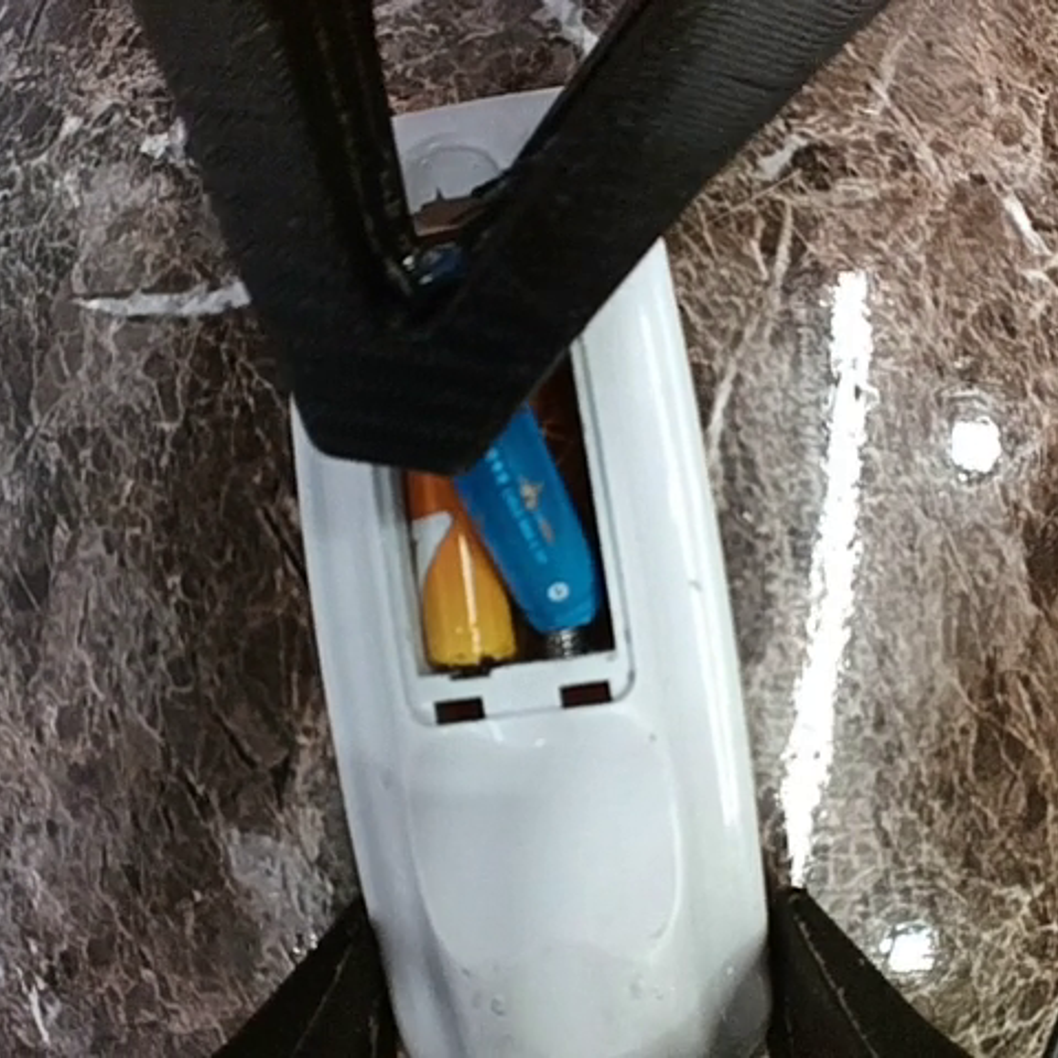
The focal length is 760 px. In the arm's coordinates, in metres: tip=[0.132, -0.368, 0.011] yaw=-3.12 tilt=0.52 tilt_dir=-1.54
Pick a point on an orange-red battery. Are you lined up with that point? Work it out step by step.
Orange-red battery: pixel (466, 616)
Going straight down, the gripper lands at: (581, 932)
Gap right in the picture: about -0.011 m
Gap up in the picture: about 0.044 m
Picture right, in the arm's axes = (cos(yaw), sin(yaw)) = (cos(-3.12), sin(-3.12)) = (-1.000, -0.022)
Picture up, in the arm's axes = (-sin(yaw), cos(yaw)) = (0.022, -1.000)
Move = gap right * picture right + gap up * picture up = -0.011 * (-1.000, -0.022) + 0.044 * (0.022, -1.000) = (0.012, -0.044) m
New position = tip + move = (0.132, -0.368) + (0.012, -0.044) = (0.144, -0.412) m
Length of the move = sqrt(0.012^2 + (-0.044)^2) = 0.046 m
Lined up (within 0.02 m)? 0.046 >= 0.02, so no
